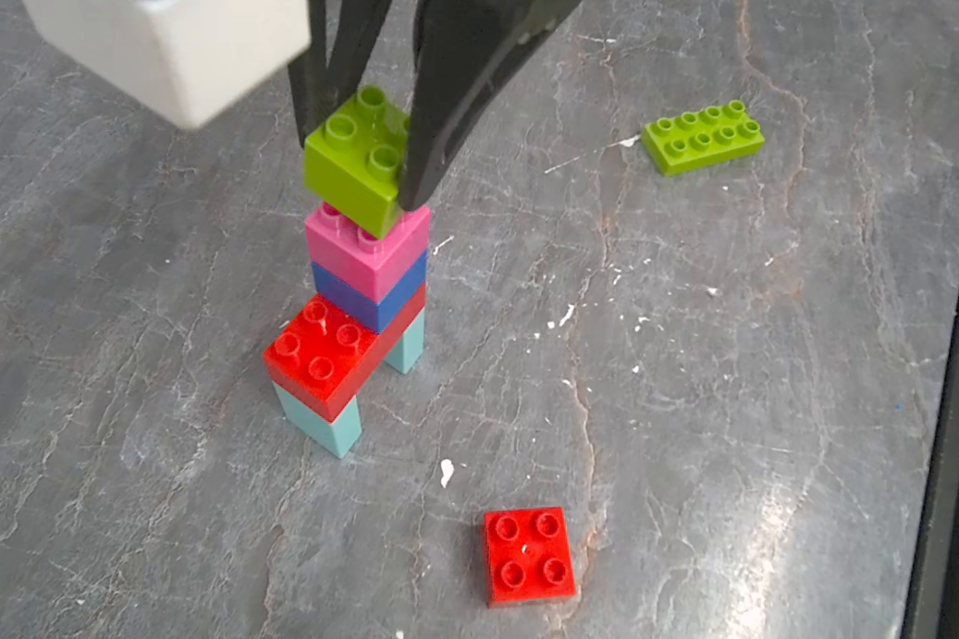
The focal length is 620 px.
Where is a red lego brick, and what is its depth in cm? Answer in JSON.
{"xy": [522, 534], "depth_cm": 24.3}
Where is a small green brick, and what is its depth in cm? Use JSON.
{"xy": [707, 137], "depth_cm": 35.4}
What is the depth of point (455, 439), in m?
0.28
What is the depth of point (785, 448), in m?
0.28
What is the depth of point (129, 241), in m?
0.32
